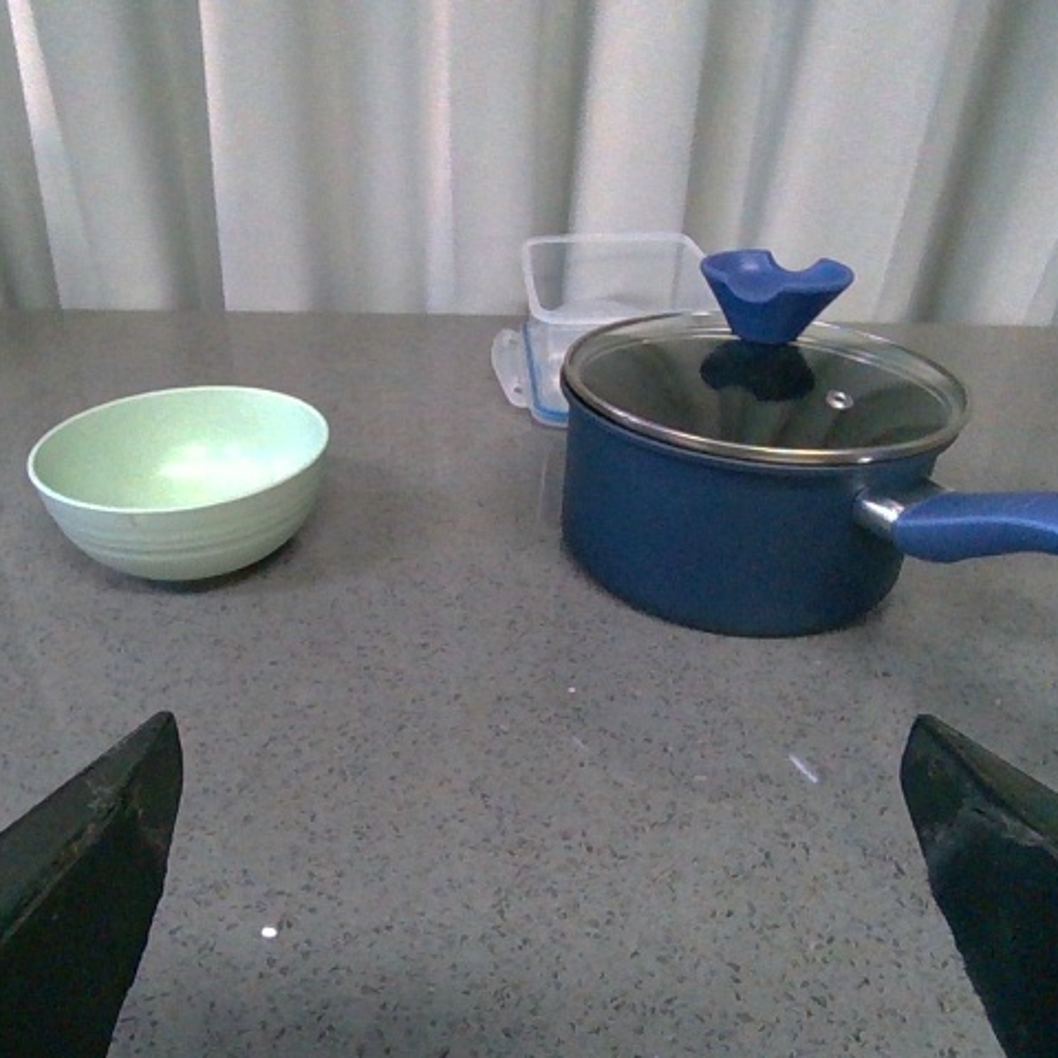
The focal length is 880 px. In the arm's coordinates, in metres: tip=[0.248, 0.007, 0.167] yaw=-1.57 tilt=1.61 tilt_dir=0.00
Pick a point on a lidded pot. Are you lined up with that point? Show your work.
Lidded pot: at (739, 497)
Spot straight below the gripper: below the picture
Gap right in the picture ≈ 0.097 m
Gap up in the picture ≈ 0.222 m
Picture right, in the arm's axes = (cos(yaw), sin(yaw)) = (cos(-1.57), sin(-1.57)) = (0.001, -1.000)
Picture up, in the arm's axes = (-sin(yaw), cos(yaw)) = (1.000, 0.001)
Move = gap right × picture right + gap up × picture up = 0.097 × (0.001, -1.000) + 0.222 × (1.000, 0.001) = (0.222, -0.097) m
Target = tip + move = (0.248, 0.007) + (0.222, -0.097) = (0.470, -0.090) m
Distance to move = √(0.222² + (-0.097)²) = 0.242 m
Lined up (within 0.02 m)? 0.242 ≥ 0.02, so no
